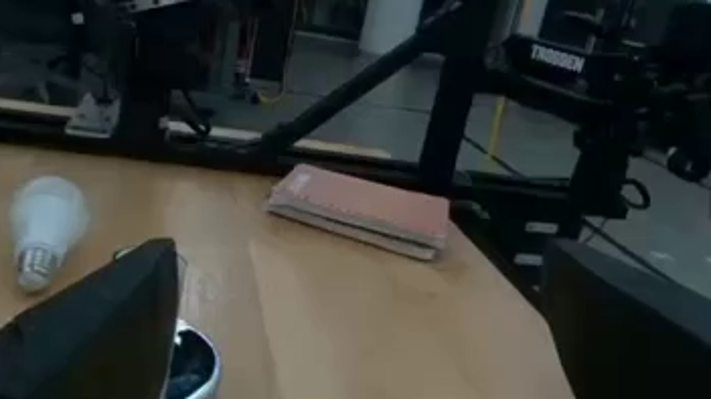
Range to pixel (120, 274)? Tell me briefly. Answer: Pixel (120, 274) sits 8.8 cm from the camera.
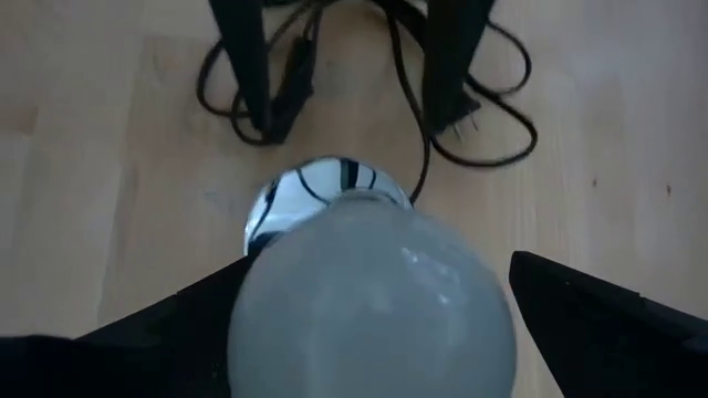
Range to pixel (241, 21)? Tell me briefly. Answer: Pixel (241, 21) sits 9.6 cm from the camera.
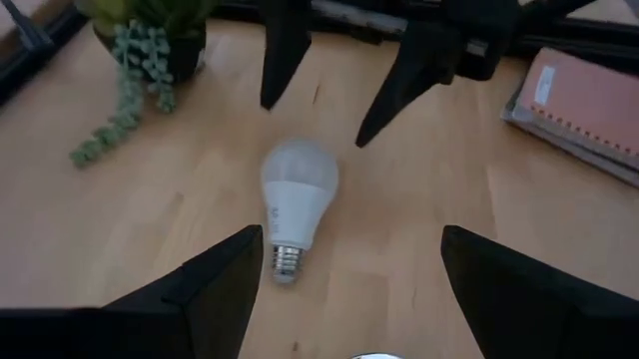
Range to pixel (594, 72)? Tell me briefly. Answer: Pixel (594, 72) sits 34.7 cm from the camera.
